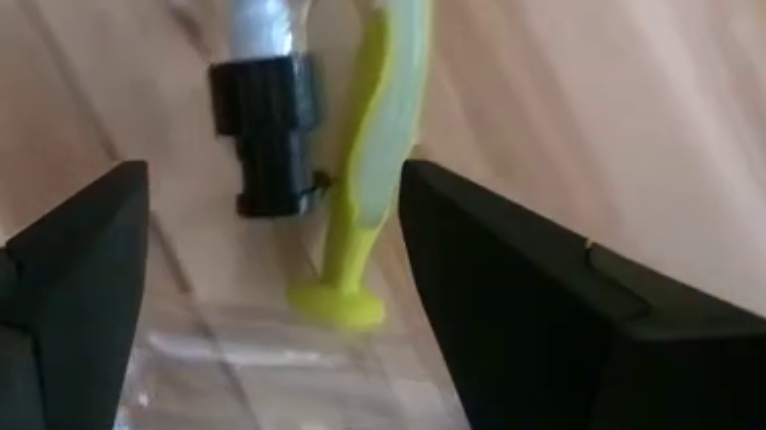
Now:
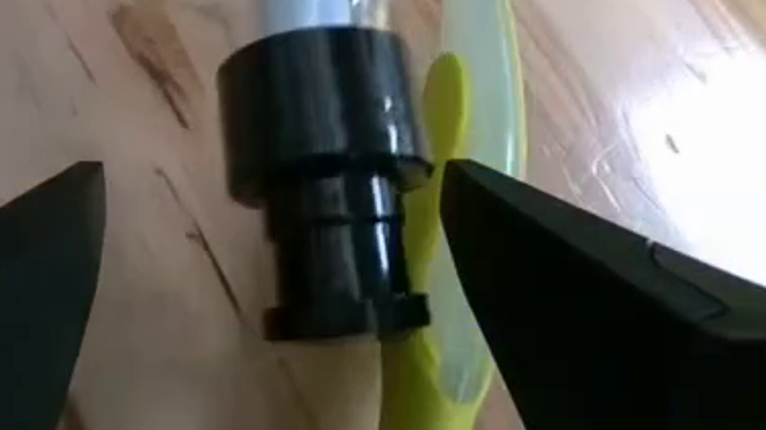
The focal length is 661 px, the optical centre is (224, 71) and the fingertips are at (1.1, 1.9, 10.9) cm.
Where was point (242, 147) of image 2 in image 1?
[221, 116]
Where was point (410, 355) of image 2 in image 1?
[342, 206]
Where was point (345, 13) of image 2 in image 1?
[282, 42]
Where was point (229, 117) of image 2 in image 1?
[217, 100]
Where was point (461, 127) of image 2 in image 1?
[385, 63]
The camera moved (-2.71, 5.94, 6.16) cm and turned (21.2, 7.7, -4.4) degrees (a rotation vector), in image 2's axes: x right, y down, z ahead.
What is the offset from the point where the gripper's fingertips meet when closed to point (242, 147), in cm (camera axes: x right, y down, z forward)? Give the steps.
In image 1: (221, 116)
Lens distortion: small
Corrected for the turn = (221, 116) rotated by (-21.2, -7.7, 4.4) degrees = (112, 379)
Disparity in y = 379 − 147 = 232 px
Pixels from centre = 379 − 71 = 308 px
Depth = (focal length × move down − pixels from centre × move ahead) / disparity = (661 × 5.94 − 308 × 6.16) / 232 = (3926.34 − 1897.28) / 232 = 2029.06 / 232 = 8.7 cm
Right of the camera = (x − centre x) × depth / focal length = (242 − 224) × 8.7 / 661 = 0.2 cm
Down from the camera = (y − centre y) × depth / focal length = (147 − 71) × 8.7 / 661 = 1.0 cm
From the fingertips = (right, down, depth) − fingertips = (0.2, 1.0, 8.7) − (1.1, 1.9, 10.9) = (-0.9, -0.9, -2.2) cm
Between the fingers? maybe
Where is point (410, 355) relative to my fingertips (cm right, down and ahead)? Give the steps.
In image 1: (342, 206)
Lens distortion: small
Corrected for the turn = (342, 206) rotated by (-21.2, -7.7, 4.4) degrees = (240, 499)
Disparity in x = 240 − 410 = -170 px
Pixels from centre = 240 − 224 = 16 px
Depth = (focal length × move right − pixels from centre × move ahead) / disparity = (661 × (-2.71) − 16 × 6.16) / (-170) = (-1791.31 − 98.56) / (-170) = -1889.87 / (-170) = 11.1 cm
Right of the camera = (x − centre x) × depth / focal length = (410 − 224) × 11.1 / 661 = 3.1 cm
Down from the camera = (y − centre y) × depth / focal length = (355 − 71) × 11.1 / 661 = 4.8 cm
From the fingertips = (right, down, depth) − fingertips = (3.1, 4.8, 11.1) − (1.1, 1.9, 10.9) = (2.0, 2.9, 0.2) cm
Between the fingers? no
